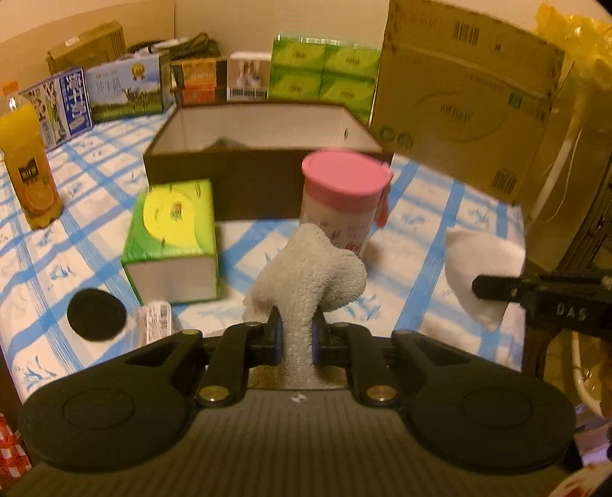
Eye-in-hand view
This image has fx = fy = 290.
The distance between the lens and the green tissue box at pixel [172, 237] is 26.5 centimeters.
The distance between the lens and the grey fluffy cloth at pixel [310, 268] is 14.7 centimeters.
The distance between the lens and the open dark brown box at pixel [264, 172] is 36.1 centimeters.
The distance between the lens and the black disc at pixel [96, 314] is 26.4 centimeters.
The distance between the lens and the large cardboard box at pixel [467, 96] is 46.3 centimeters.
The distance between the lens and the spot at [467, 257] is 19.9 centimeters.
